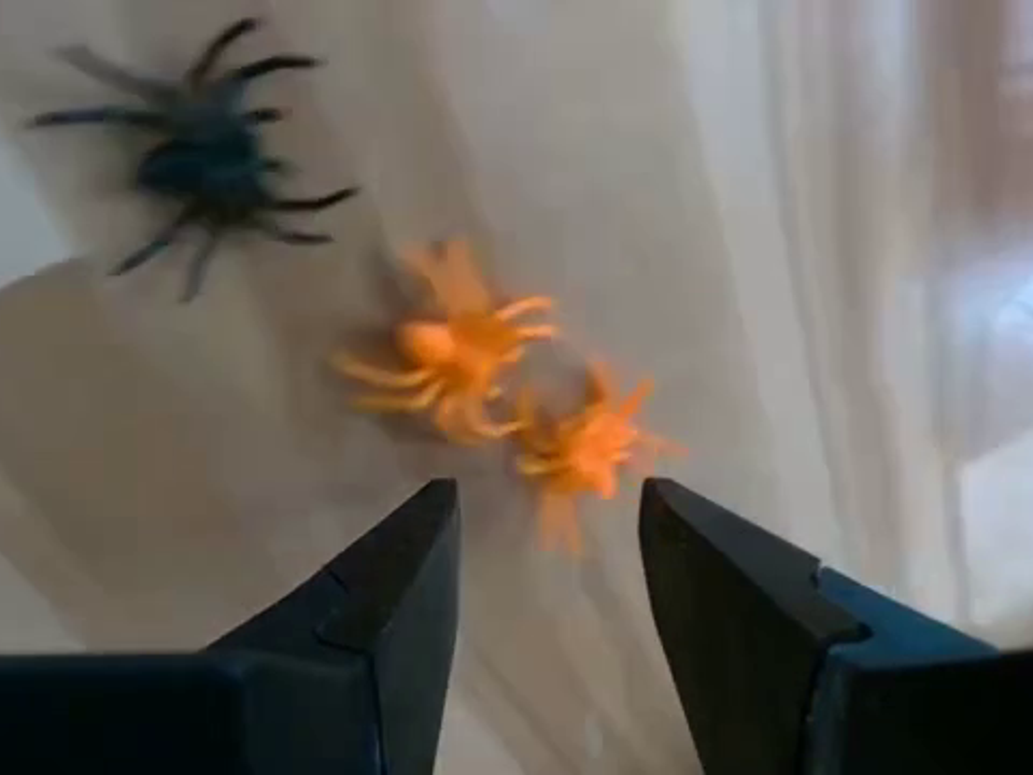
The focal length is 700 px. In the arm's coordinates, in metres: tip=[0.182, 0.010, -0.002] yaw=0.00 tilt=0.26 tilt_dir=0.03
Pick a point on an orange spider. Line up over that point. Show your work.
Orange spider: pixel (461, 347)
Spot straight below the gripper: (537, 469)
Offset right in the image ≈ -0.014 m
Offset up in the image ≈ 0.024 m
Image right, in the arm's axes = (cos(yaw), sin(yaw)) = (cos(0.00), sin(0.00)) = (1.000, 0.000)
Image up, in the arm's axes = (-sin(yaw), cos(yaw)) = (0.000, 1.000)
Move = offset right × image right + offset up × image up = -0.014 × (1.000, 0.000) + 0.024 × (0.000, 1.000) = (-0.014, 0.024) m
Target = tip + move = (0.182, 0.010) + (-0.014, 0.024) = (0.168, 0.034) m
Length of the move = √((-0.014)² + 0.024²) = 0.028 m
Lined up to begin with (within 0.02 m)? 0.028 ≥ 0.02, so no
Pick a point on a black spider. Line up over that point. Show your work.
Black spider: pixel (207, 168)
Spot straight below the gripper: (537, 469)
Offset right in the image ≈ -0.047 m
Offset up in the image ≈ 0.051 m
Image right, in the arm's axes = (cos(yaw), sin(yaw)) = (cos(0.00), sin(0.00)) = (1.000, 0.000)
Image up, in the arm's axes = (-sin(yaw), cos(yaw)) = (0.000, 1.000)
Move = offset right × image right + offset up × image up = -0.047 × (1.000, 0.000) + 0.051 × (0.000, 1.000) = (-0.047, 0.051) m
Target = tip + move = (0.182, 0.010) + (-0.047, 0.051) = (0.135, 0.061) m
Length of the move = √((-0.047)² + 0.051²) = 0.069 m
Lined up to begin with (within 0.02 m)? 0.069 ≥ 0.02, so no
